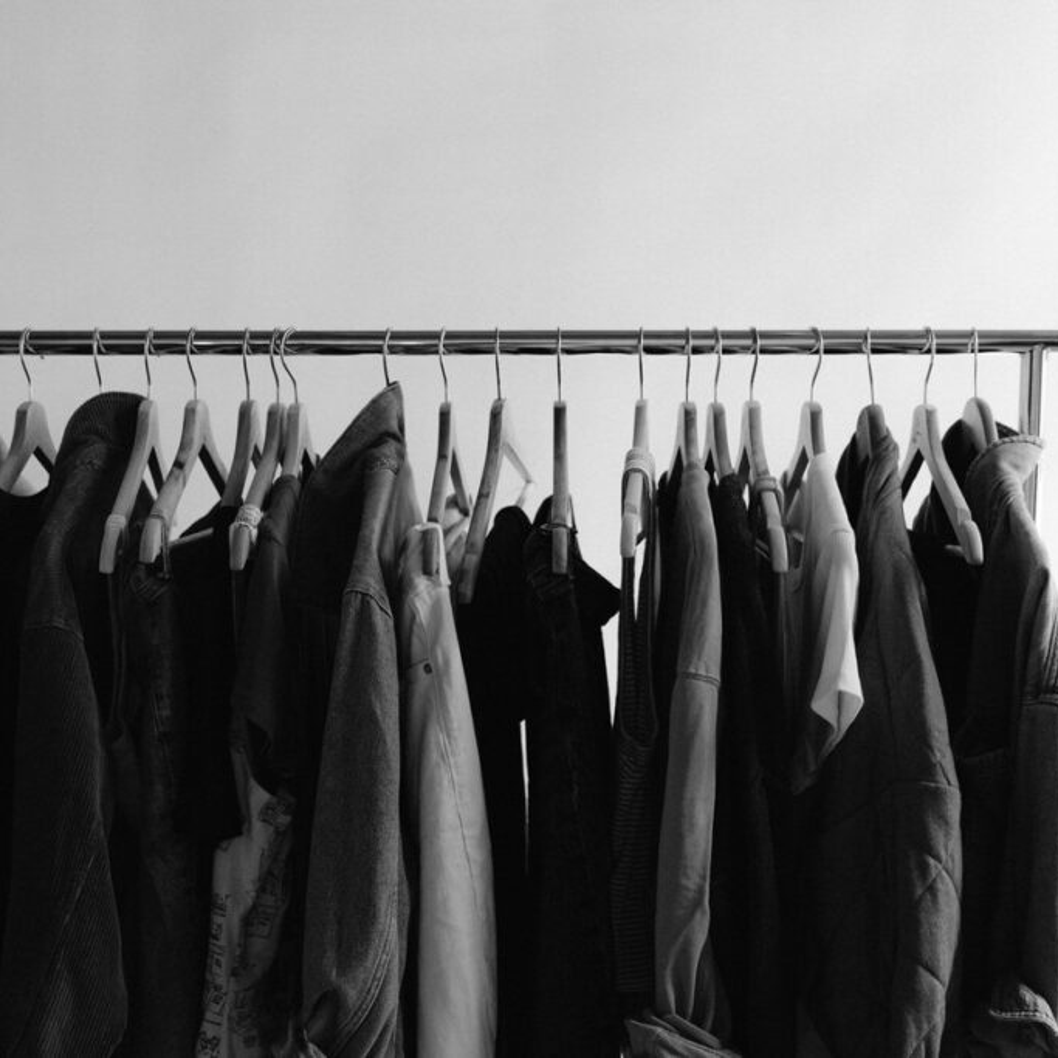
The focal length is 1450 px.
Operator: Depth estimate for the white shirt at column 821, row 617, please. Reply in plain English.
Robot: The white shirt at column 821, row 617 has a depth from the camera of 1.19 meters.
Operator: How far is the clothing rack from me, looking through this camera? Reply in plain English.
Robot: As far as I can tell, the clothing rack is 1.35 meters from the camera.
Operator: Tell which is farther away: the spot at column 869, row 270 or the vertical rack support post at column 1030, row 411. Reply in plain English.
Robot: Comparing the vertical rack support post at column 1030, row 411 and the spot at column 869, row 270, the more distant object is the spot at column 869, row 270.
